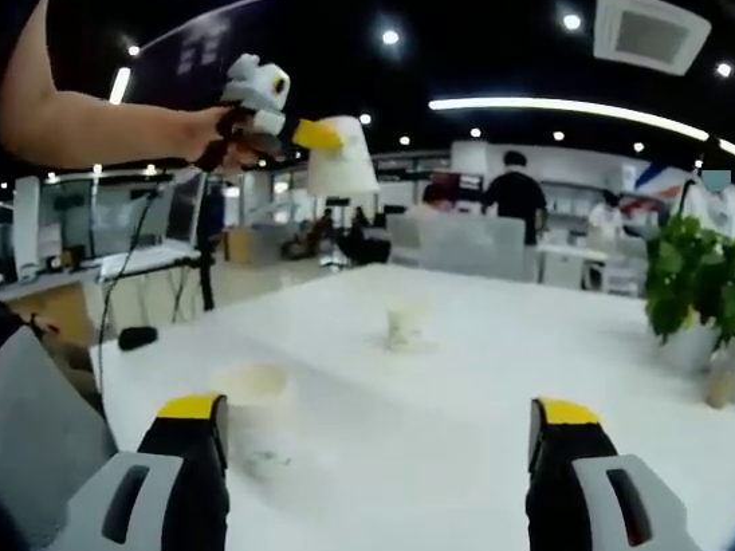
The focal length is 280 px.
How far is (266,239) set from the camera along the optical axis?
5308 millimetres

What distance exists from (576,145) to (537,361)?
204.83 inches

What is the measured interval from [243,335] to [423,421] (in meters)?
0.39

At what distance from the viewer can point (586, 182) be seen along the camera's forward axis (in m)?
3.62

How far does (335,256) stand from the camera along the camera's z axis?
548.2cm

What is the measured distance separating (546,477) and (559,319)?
716 millimetres

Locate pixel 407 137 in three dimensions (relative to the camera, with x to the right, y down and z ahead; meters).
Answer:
(0.794, -2.819, 5.290)

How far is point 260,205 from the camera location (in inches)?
207.27

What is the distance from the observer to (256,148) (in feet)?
0.97

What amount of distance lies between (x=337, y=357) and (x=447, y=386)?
19.0 cm

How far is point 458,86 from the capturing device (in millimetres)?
2981

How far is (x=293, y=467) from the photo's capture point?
0.23 meters

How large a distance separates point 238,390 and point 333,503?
130mm

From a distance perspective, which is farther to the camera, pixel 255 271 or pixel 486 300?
pixel 255 271

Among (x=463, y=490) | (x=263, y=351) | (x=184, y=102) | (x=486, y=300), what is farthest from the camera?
(x=486, y=300)

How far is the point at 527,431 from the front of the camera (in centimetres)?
26.2

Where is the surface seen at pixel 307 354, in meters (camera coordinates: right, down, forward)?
(-0.103, 0.136, 0.471)

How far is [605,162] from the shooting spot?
332.3 centimetres

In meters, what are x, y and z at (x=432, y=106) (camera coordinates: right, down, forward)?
(0.857, -2.263, 3.258)

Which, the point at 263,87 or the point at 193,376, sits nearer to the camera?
the point at 263,87

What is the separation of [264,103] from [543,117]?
5.27 metres

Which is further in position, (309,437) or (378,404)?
(378,404)

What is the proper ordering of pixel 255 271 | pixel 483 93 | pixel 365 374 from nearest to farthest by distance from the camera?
pixel 365 374
pixel 483 93
pixel 255 271
